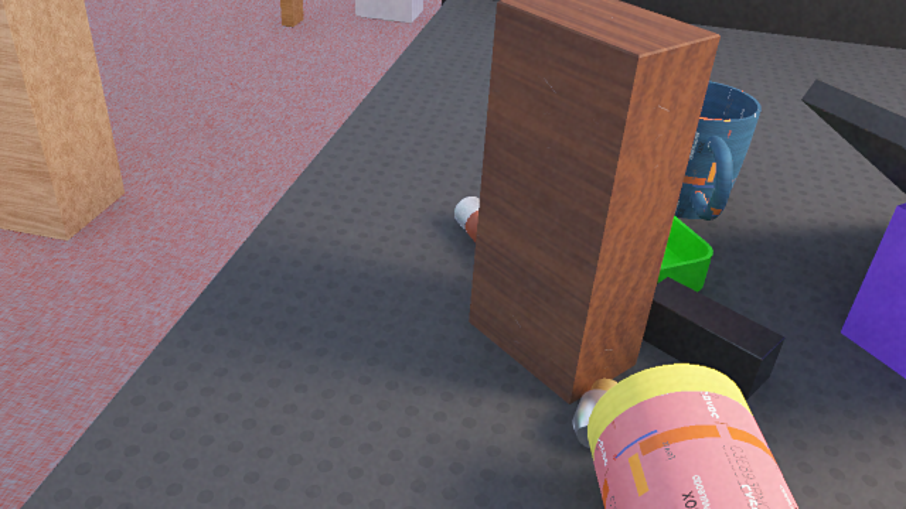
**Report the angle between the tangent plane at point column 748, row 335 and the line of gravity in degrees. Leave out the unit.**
90

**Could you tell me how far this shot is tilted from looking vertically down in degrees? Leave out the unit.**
56

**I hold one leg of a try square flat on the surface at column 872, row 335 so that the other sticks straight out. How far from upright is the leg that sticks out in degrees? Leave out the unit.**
90

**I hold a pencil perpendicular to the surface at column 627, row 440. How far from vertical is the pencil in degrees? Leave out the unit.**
53

